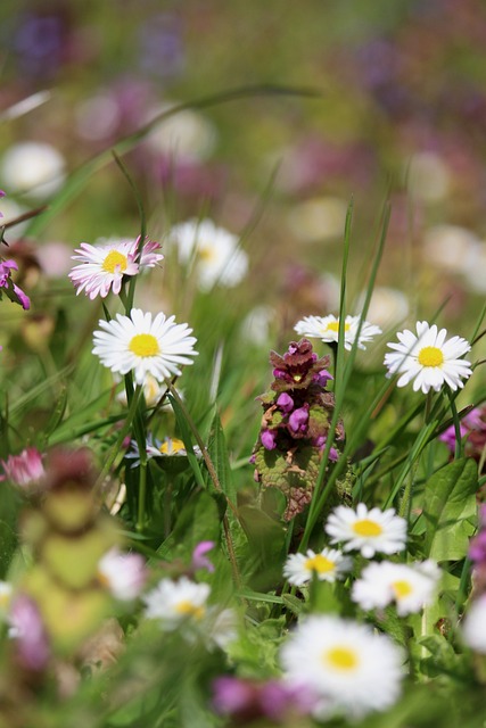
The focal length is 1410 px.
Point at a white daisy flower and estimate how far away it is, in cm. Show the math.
Pixel: (344, 666)
Edges: (287, 640), (400, 691)
Size in the image = sqrt((400 - 287)^2 + (691 - 640)^2) = 124 px
Real size ≈ 2.1 cm
Distance = focal length * real size / size in the image = 1410 * 2.1 / 124 = 23.9 cm
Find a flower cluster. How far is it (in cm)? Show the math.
Pixel: (295, 425)
Edges: (286, 519), (304, 339)
Size in the image = sqrt((304 - 286)^2 + (519 - 339)^2) = 181 px
Real size ≈ 4.0 cm
Distance = focal length * real size / size in the image = 1410 * 4.0 / 181 = 31.2 cm
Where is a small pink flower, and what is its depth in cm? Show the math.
Pixel: (110, 265)
Edges: (71, 279), (159, 247)
Size in the image = sqrt((159 - 71)^2 + (279 - 247)^2) = 94 px
Real size ≈ 2.1 cm
Distance = focal length * real size / size in the image = 1410 * 2.1 / 94 = 31.5 cm
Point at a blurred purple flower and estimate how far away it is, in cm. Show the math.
Pixel: (260, 698)
Edges: (213, 696), (315, 702)
Size in the image = sqrt((315 - 213)^2 + (702 - 696)^2) = 102 px
Real size ≈ 1.7 cm
Distance = focal length * real size / size in the image = 1410 * 1.7 / 102 = 23.5 cm
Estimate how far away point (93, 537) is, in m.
0.25
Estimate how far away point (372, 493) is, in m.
0.35
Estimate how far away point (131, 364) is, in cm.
29.7
